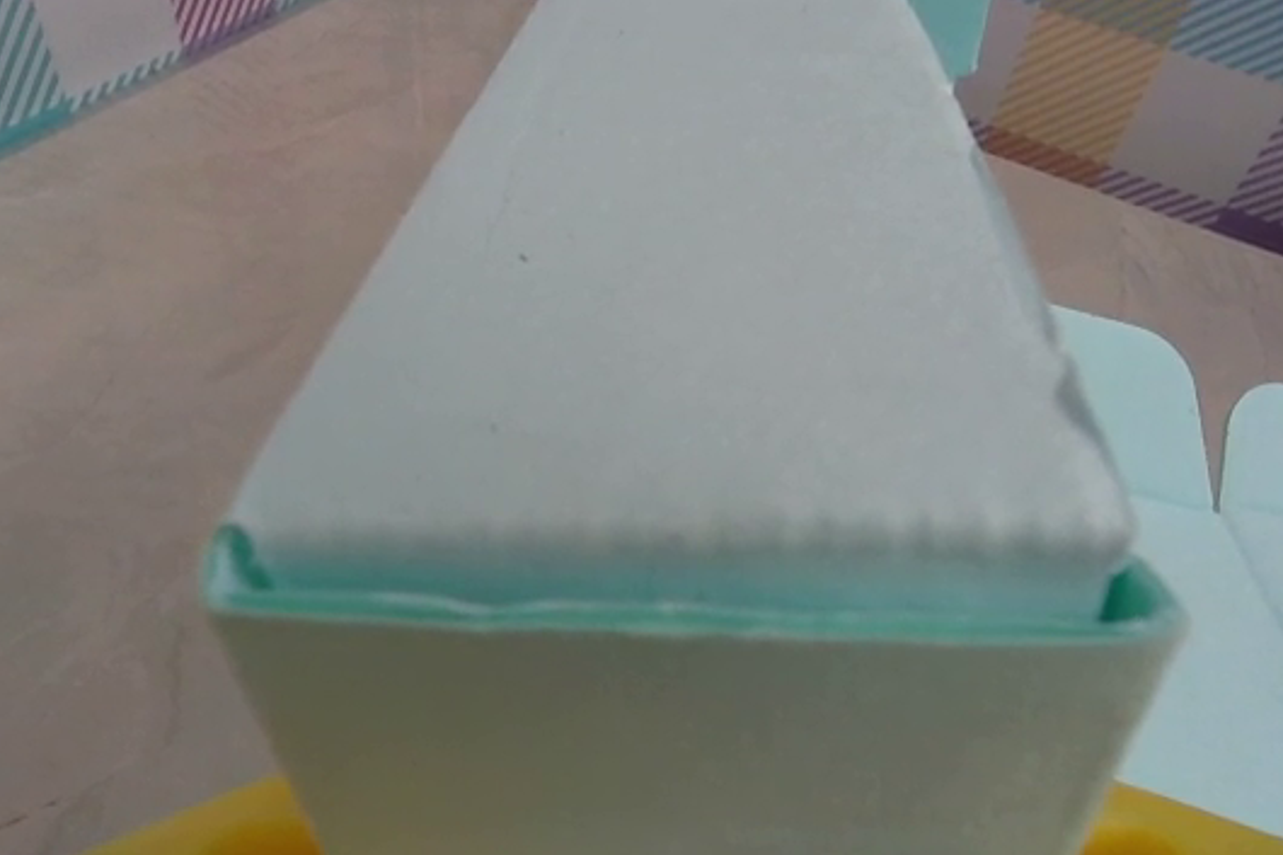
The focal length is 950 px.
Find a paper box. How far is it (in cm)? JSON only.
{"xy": [700, 638], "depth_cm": 4.5}
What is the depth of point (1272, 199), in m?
0.663
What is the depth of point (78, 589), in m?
0.312
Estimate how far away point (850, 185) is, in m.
0.067
